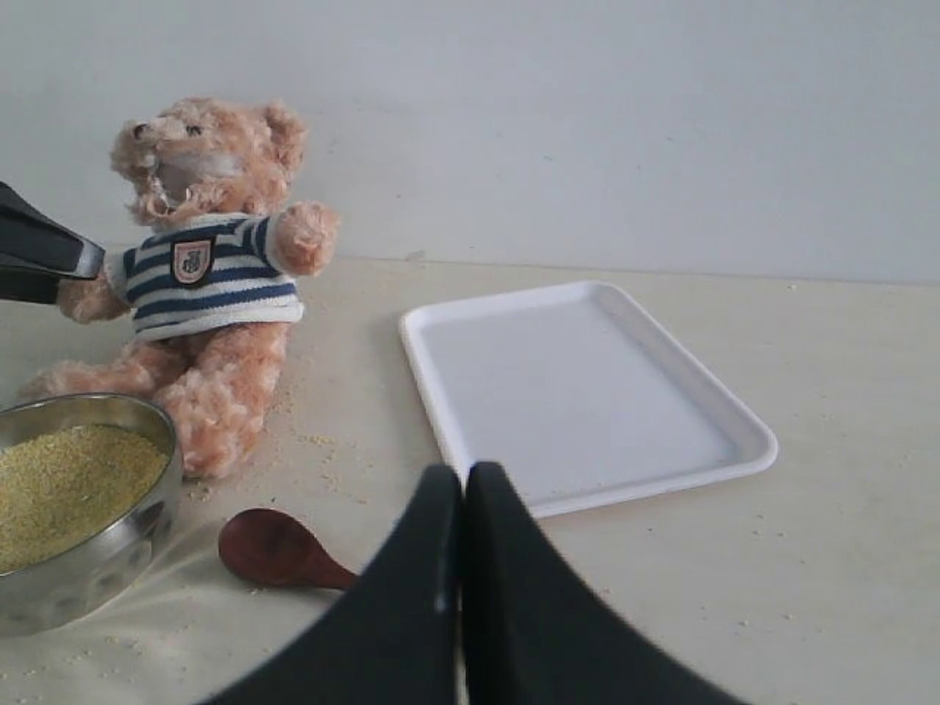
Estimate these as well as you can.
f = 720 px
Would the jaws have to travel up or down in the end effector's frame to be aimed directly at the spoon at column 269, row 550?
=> Shift down.
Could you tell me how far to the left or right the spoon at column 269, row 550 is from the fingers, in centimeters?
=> 9.9 centimeters to the left.
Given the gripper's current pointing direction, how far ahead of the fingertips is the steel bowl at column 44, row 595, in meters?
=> The steel bowl at column 44, row 595 is 0.150 meters ahead.
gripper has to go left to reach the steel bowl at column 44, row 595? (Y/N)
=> Y
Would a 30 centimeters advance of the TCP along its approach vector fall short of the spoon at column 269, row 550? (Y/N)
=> N
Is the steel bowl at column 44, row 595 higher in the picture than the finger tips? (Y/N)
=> N.
